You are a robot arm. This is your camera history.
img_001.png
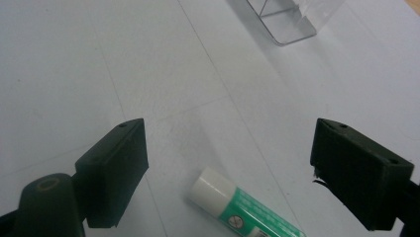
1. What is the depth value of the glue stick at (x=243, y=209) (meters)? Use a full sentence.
The depth of the glue stick at (x=243, y=209) is 0.144 m.
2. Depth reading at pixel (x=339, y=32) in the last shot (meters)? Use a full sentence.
The range from the camera to pixel (x=339, y=32) in the last shot is 0.256 m.
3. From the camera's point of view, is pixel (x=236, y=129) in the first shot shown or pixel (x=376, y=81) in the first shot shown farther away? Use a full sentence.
Of pixel (x=376, y=81) in the first shot shown and pixel (x=236, y=129) in the first shot shown, the more distant from the viewpoint is pixel (x=376, y=81) in the first shot shown.
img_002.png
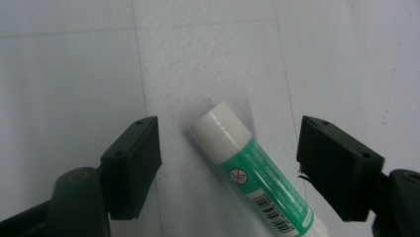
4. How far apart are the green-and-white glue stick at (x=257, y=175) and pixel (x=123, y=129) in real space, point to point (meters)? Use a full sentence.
The 3D distance between the green-and-white glue stick at (x=257, y=175) and pixel (x=123, y=129) comes to 0.083 m.
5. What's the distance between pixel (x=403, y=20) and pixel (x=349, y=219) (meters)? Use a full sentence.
The real-world distance between pixel (x=403, y=20) and pixel (x=349, y=219) is approximately 0.175 m.
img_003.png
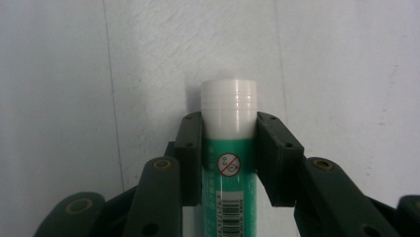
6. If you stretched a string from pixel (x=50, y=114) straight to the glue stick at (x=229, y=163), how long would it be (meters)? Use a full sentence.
A string stretched from pixel (x=50, y=114) to the glue stick at (x=229, y=163) would measure 0.090 m.
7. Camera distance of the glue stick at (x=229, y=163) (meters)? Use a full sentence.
The glue stick at (x=229, y=163) appears at a camera distance of 0.087 m.
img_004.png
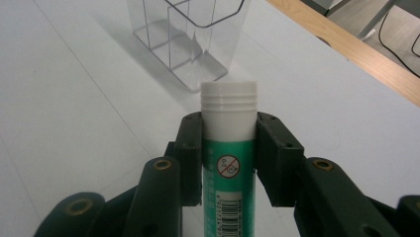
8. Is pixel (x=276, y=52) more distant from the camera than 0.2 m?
Yes
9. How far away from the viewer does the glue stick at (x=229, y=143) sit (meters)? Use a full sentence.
From the lens, the glue stick at (x=229, y=143) is about 0.084 m away.
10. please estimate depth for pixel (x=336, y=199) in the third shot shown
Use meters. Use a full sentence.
The photo places pixel (x=336, y=199) in the third shot shown at a depth of 0.056 m.
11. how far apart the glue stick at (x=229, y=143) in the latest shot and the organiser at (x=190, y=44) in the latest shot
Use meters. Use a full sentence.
The Euclidean distance from the glue stick at (x=229, y=143) in the latest shot to the organiser at (x=190, y=44) in the latest shot measures 0.137 m.
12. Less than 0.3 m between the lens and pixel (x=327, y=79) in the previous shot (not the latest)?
Yes
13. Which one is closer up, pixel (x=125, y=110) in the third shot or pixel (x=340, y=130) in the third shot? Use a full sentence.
Comparing pixel (x=125, y=110) in the third shot and pixel (x=340, y=130) in the third shot, the smaller distance from the camera belongs to pixel (x=125, y=110) in the third shot.
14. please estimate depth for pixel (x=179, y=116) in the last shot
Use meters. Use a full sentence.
From where the picture was taken, pixel (x=179, y=116) in the last shot is about 0.228 m away.
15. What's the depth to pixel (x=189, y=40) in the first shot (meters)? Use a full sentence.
The distance between the lens and pixel (x=189, y=40) in the first shot is 0.218 m.
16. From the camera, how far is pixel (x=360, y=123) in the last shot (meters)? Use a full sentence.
The estimated depth of pixel (x=360, y=123) in the last shot from the camera is 0.258 m.
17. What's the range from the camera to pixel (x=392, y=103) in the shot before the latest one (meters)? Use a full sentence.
The distance between the lens and pixel (x=392, y=103) in the shot before the latest one is 0.150 m.
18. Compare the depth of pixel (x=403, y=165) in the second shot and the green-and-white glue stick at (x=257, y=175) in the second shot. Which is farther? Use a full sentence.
Of pixel (x=403, y=165) in the second shot and the green-and-white glue stick at (x=257, y=175) in the second shot, the one with the larger depth is pixel (x=403, y=165) in the second shot.
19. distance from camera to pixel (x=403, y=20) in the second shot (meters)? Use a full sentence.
The estimated depth of pixel (x=403, y=20) in the second shot from the camera is 0.165 m.
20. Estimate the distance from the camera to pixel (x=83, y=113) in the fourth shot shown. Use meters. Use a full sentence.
The photo places pixel (x=83, y=113) in the fourth shot shown at a depth of 0.214 m.
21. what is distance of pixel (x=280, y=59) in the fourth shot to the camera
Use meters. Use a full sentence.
Pixel (x=280, y=59) in the fourth shot sits 0.293 m from the camera.
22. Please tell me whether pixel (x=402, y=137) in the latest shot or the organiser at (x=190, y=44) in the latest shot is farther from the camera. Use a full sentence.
Of pixel (x=402, y=137) in the latest shot and the organiser at (x=190, y=44) in the latest shot, the one sitting further away is pixel (x=402, y=137) in the latest shot.
